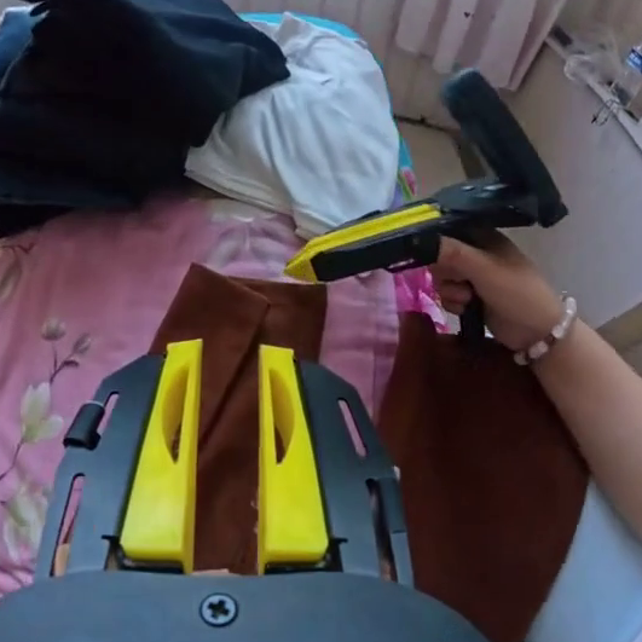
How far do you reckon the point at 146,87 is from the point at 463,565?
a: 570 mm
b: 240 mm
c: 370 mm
a
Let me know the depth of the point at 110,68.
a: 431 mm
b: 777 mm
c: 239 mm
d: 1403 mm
c
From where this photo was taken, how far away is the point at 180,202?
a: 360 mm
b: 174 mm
a
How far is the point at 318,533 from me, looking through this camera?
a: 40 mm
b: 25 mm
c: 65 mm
c
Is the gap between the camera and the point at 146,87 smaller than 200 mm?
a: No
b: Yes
a
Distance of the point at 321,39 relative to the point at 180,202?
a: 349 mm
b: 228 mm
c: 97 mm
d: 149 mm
a
